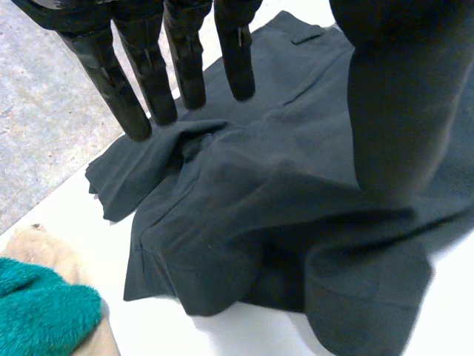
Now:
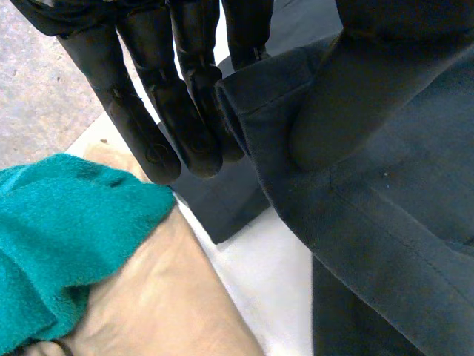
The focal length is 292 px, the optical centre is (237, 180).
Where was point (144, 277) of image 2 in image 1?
out of view
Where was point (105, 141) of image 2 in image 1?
[37, 225]
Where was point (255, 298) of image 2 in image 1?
out of view
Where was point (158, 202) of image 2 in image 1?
[73, 316]
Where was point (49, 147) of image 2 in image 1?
out of view
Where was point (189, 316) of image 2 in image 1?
out of view
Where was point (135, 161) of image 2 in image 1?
[66, 251]
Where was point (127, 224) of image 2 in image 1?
out of view
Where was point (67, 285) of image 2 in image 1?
out of view
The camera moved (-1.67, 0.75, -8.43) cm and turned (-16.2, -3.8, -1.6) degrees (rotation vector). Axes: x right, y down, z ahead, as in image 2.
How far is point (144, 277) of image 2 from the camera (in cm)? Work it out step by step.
Match in image 1: out of view, so can't triangulate
Depth by eye ≈ 28.4 cm
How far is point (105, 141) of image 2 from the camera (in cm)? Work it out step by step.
Match in image 1: (37, 225)
Lens distortion: small
With the camera's turn undone = (37, 225) rotated by (16.2, 3.8, 1.6) degrees = (64, 137)
Parallax in x = 64 - 105 = -41 px
Pixels from centre = 64 - 237 = -173 px
Depth = (focal length * move right - pixels from centre * move ahead) / parallax = (292 * (-1.67) - (-173) * (-8.43)) / (-41) = (-487.64 - 1458.39) / (-41) = -1946.03 / (-41) = 47.5 cm
